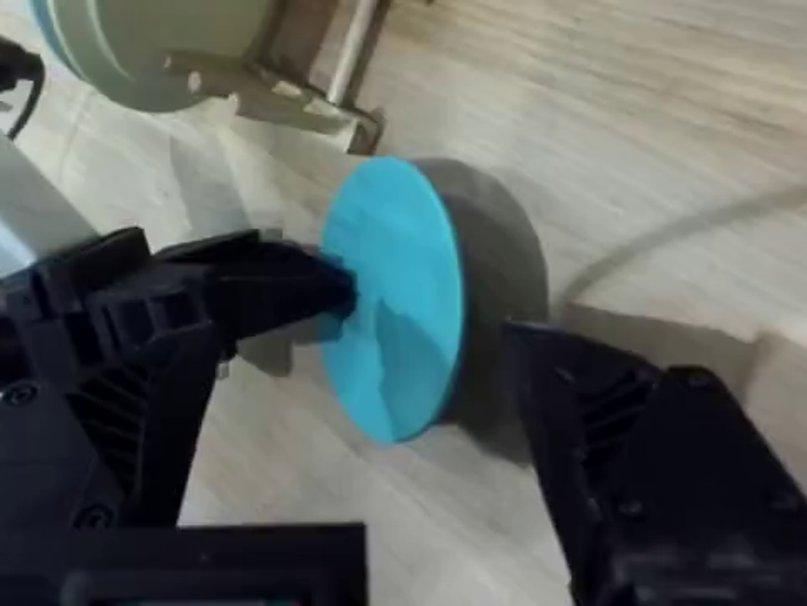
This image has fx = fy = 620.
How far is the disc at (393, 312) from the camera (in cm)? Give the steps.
Actual size ≈ 10.9 cm
Opposite edges: (391, 158), (396, 441)
Size in pixels = √((396 − 391)² + (441 − 158)²) = 283 px
Distance = focal length × actual size / size in pixels = 620 × 10.9 / 283 = 23.9 cm
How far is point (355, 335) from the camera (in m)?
0.27
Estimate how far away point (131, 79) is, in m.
0.25
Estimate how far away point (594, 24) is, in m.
0.22
